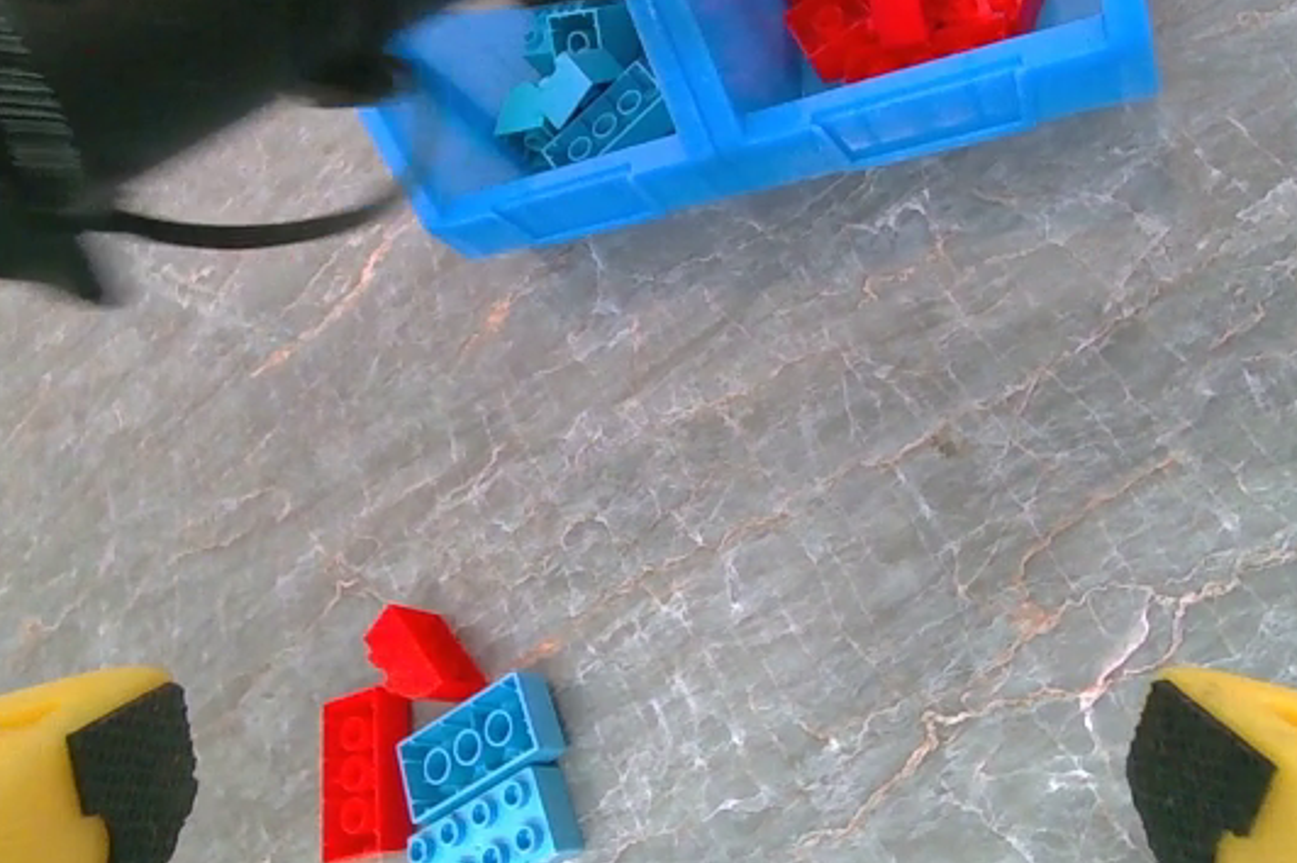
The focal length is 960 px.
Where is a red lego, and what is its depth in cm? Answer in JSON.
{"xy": [366, 822], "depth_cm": 37.9}
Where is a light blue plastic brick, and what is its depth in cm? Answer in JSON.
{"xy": [503, 732], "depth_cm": 36.9}
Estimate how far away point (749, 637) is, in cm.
34.9
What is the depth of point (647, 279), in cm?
43.7
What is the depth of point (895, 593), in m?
0.328
